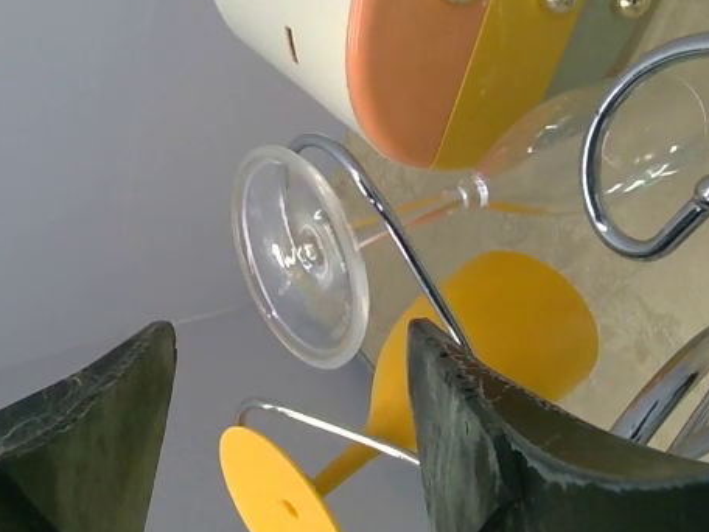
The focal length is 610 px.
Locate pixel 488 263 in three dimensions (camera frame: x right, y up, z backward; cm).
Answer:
(6.8, 0.1, -31.0)

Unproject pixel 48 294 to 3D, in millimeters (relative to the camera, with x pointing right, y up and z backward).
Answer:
(-317, -30, -613)

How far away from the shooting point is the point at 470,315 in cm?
28.1

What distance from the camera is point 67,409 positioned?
0.289 feet

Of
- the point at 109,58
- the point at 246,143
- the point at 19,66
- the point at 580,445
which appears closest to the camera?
the point at 580,445

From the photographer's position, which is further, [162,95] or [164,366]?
[162,95]

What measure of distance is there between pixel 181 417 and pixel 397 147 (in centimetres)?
46.8

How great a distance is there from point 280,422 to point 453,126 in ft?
1.543

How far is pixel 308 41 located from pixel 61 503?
271 millimetres

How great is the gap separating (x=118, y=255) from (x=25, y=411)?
22.92 inches

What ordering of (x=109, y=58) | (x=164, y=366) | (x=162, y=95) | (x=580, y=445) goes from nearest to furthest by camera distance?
(x=580, y=445), (x=164, y=366), (x=109, y=58), (x=162, y=95)

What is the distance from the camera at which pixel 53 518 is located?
0.076 m

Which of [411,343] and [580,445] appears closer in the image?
[580,445]

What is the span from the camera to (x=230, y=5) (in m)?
0.370

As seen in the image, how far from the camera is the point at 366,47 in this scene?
0.276m

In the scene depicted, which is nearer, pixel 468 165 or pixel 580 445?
pixel 580 445

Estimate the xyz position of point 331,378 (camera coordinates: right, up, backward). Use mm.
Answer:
(-29, -142, -775)

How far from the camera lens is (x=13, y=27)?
0.421 m

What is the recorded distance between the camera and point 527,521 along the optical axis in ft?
0.215

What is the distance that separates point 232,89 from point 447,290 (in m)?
0.368

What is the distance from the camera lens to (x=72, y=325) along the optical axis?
0.661m

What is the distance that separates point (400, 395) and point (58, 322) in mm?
516

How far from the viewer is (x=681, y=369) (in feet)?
0.587
